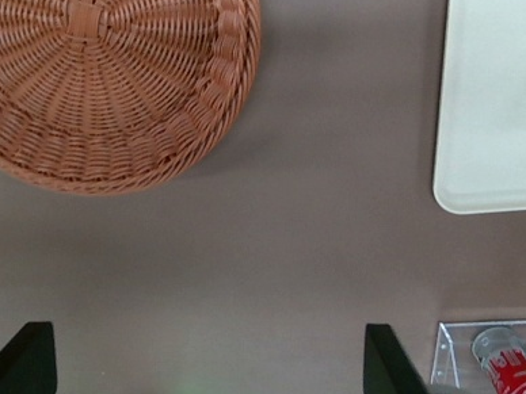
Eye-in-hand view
How far ahead of the fingertips is the tray at (515, 148), measured along the gripper's pointing direction?
Looks like 35.6 cm.
Alignment to the tray at (515, 148), two components please: lateral and vertical.
That's 27.2 cm to the right and 0.8 cm up.
